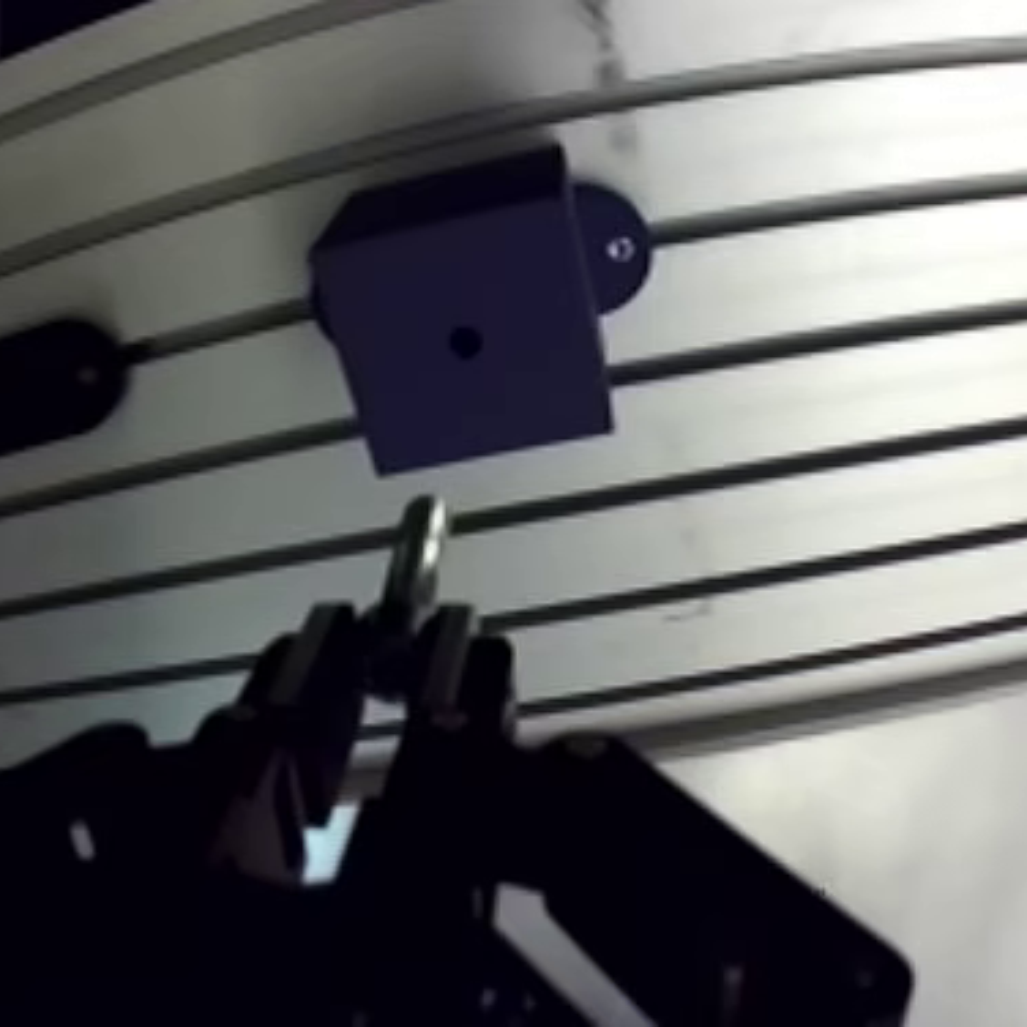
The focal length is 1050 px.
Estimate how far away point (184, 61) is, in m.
0.32
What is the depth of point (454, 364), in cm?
29.9
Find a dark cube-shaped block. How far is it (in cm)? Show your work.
Location: (449, 266)
Endpoints: (333, 343), (592, 287)
Span in the image = √((592 - 333)² + (343 - 287)²) = 265 px
Actual span ≈ 7.6 cm
Distance from the camera = focal length · actual span / span in the image = 1050 · 7.6 / 265 = 30.1 cm
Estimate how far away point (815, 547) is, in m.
0.42
